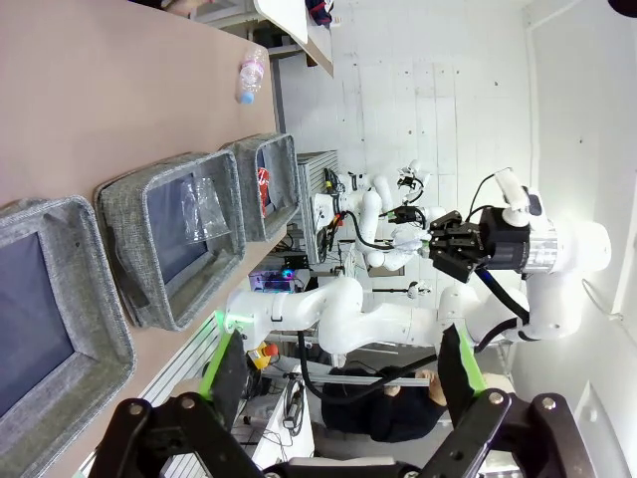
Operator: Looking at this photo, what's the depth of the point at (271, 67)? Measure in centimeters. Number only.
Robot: 354.9
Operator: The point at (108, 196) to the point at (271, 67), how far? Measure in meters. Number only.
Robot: 3.661
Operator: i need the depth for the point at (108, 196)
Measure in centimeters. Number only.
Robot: 40.5
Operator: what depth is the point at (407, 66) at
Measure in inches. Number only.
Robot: 127.7
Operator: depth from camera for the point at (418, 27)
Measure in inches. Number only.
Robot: 121.4
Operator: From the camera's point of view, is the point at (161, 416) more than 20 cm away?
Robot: no
